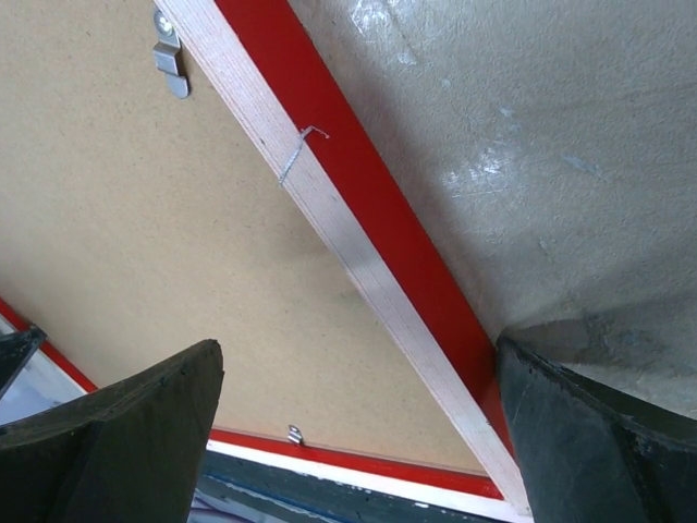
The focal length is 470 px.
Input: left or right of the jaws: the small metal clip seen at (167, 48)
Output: Left.
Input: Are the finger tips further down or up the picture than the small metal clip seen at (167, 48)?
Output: Down.
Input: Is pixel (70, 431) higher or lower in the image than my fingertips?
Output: Lower.
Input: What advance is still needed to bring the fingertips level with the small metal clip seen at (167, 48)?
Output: 0.05 meters.
